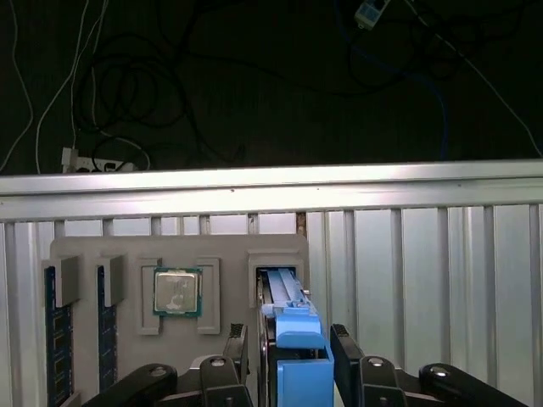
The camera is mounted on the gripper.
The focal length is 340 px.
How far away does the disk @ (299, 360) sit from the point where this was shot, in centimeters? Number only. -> 11.9
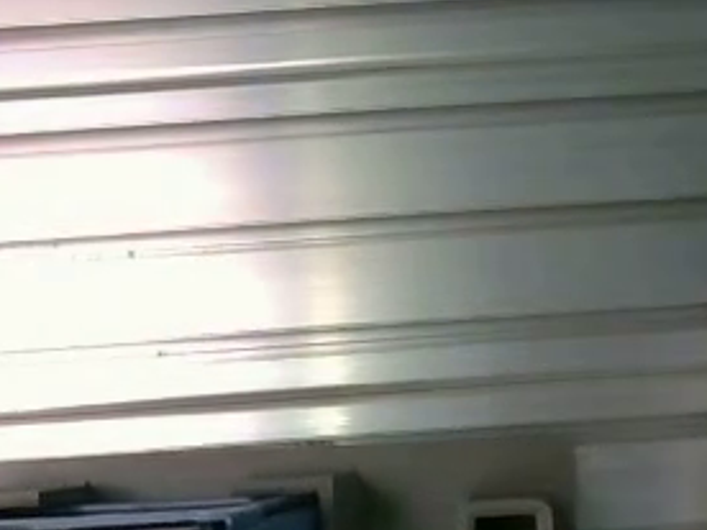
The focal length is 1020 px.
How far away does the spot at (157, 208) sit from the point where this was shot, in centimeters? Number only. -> 39.1
